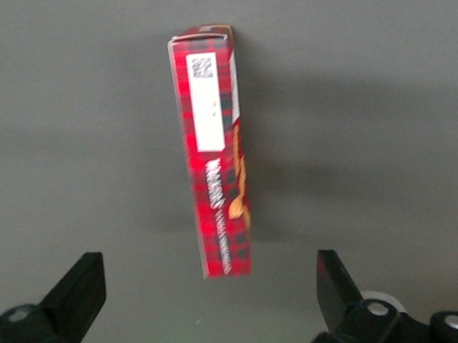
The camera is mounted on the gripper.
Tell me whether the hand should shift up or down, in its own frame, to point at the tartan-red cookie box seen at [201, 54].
up
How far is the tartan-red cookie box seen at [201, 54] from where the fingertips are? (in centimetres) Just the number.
14.9
